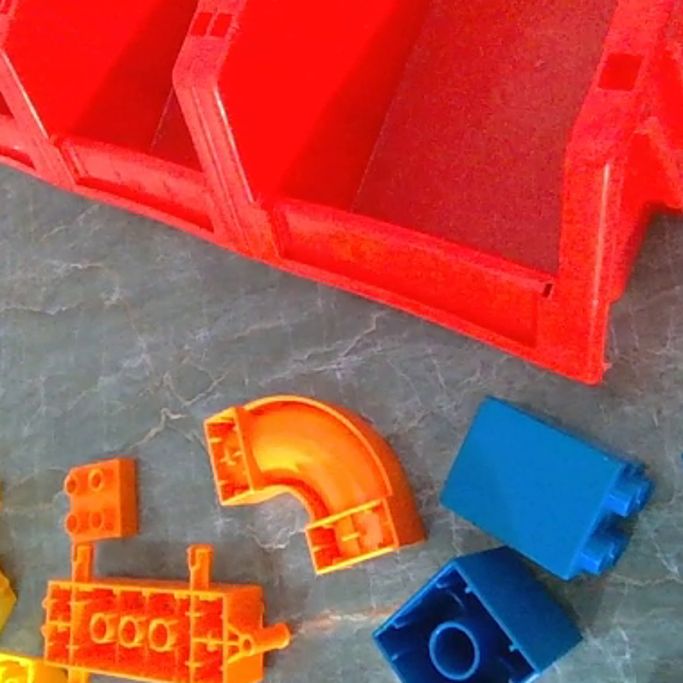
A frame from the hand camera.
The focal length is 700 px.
<question>Which way, right or left, should the robot turn its wrist to bring the orange plate at (x=150, y=633) to the middle of the picture?</question>
<answer>left</answer>
<question>If this photo were flipped horizontally, left to right, would the orange arch be on the left or right side of the hollow-side-up blue brick at (x=473, y=640)?</question>
<answer>right</answer>
<question>Should the camera swing left or right to bring the orange plate at (x=150, y=633) toward the centre of the view?</question>
<answer>left</answer>
<question>Imagine showing someone this image flipped left-to-right; which object would they see farther right, the hollow-side-up blue brick at (x=473, y=640) or the orange arch?</question>
<answer>the orange arch</answer>
